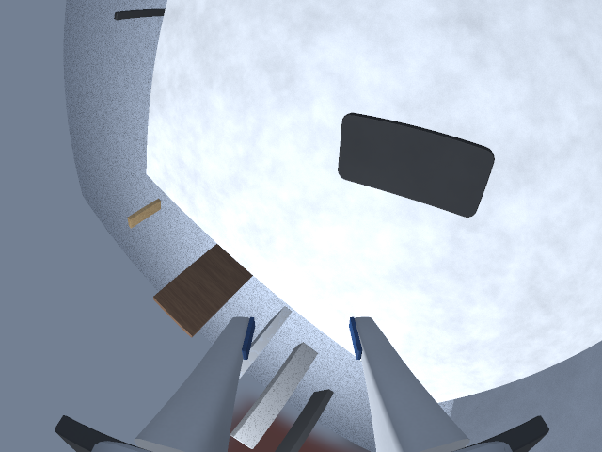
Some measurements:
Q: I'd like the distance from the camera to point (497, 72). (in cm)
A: Roughly 15.9 cm
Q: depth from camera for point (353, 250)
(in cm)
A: Roughly 34.7 cm
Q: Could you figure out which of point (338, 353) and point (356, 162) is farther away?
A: Point (338, 353)
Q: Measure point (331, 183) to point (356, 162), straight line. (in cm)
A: Roughly 4.7 cm
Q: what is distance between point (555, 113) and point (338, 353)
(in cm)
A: Roughly 231.6 cm
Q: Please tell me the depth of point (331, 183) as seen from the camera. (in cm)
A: Roughly 31.1 cm
